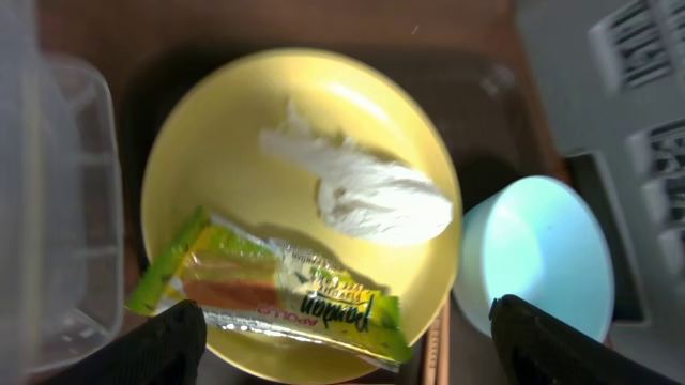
In this image, the snack wrapper sits on the gripper's left.
The gripper's remaining advance to be level with the small white cup is 6 in.
The gripper's remaining advance to be level with the snack wrapper is 3 in.
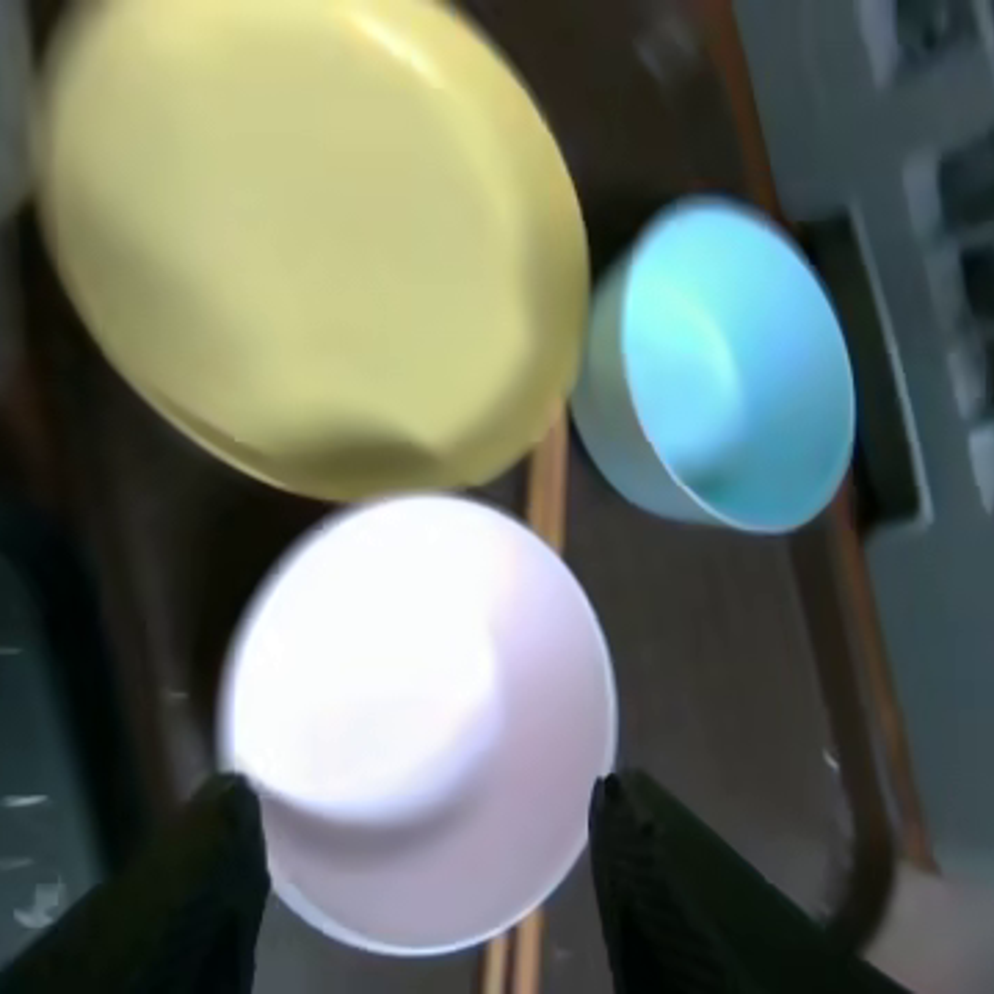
In this image, the bowl located at 716,385 sits on the gripper's right.
The gripper's remaining advance to be level with the bowl located at 716,385 is 11 in.
